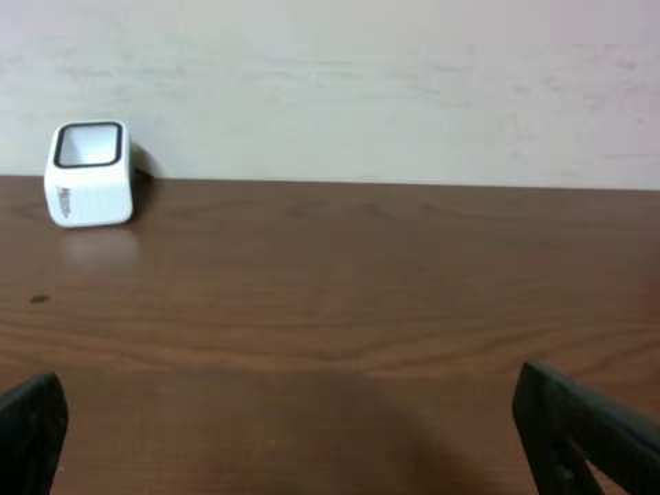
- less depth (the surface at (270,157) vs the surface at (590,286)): The surface at (590,286).
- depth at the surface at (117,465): 0.246 m.
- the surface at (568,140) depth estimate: 0.608 m.
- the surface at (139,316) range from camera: 0.355 m.
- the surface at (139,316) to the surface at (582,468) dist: 0.338 m.
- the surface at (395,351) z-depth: 0.346 m.
